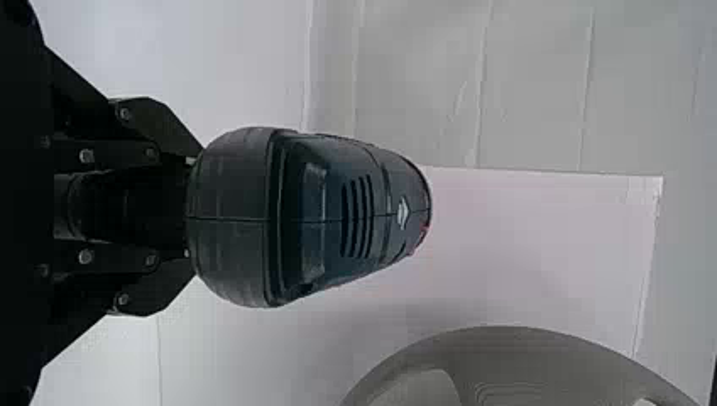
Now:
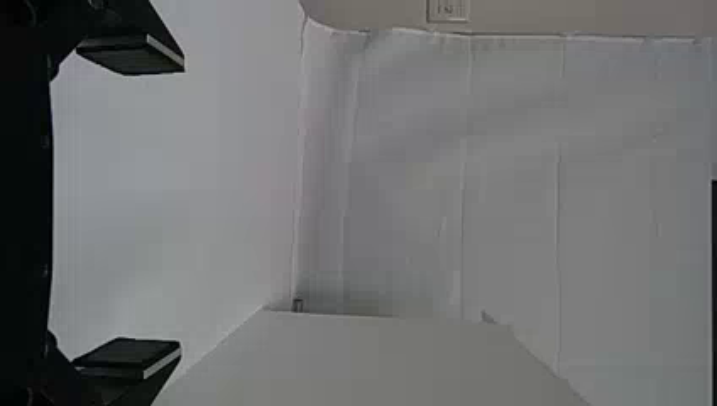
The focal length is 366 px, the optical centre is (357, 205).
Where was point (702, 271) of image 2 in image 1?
out of view
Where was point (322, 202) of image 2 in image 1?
[332, 71]
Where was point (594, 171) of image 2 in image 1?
[633, 34]
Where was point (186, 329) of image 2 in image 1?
[186, 109]
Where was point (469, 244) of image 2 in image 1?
[488, 116]
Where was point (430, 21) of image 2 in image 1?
out of view
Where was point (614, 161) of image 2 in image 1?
[658, 21]
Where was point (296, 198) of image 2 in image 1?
[305, 66]
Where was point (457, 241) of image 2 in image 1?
[475, 113]
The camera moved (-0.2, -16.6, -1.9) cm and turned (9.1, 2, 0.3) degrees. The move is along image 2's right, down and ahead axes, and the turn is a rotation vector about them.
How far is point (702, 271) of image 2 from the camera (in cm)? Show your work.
In image 1: out of view, so can't triangulate
Depth ~ 86.7 cm
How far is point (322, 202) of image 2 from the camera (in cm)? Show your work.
In image 1: (332, 71)
Lens distortion: small
With the camera's turn undone = (332, 71) rotated by (-9.1, -2, -0.3) degrees = (320, 134)
Parallax in y = 134 - 202 = -68 px
Pixels from centre = 134 - 205 = -71 px
Depth = (focal length * move down - pixels from centre * move ahead) / parallax = (366 * (-16.6) - (-71) * (-1.9)) / (-68) = (-6075.6 - 134.9) / (-68) = -6210.5 / (-68) = 91.3 cm
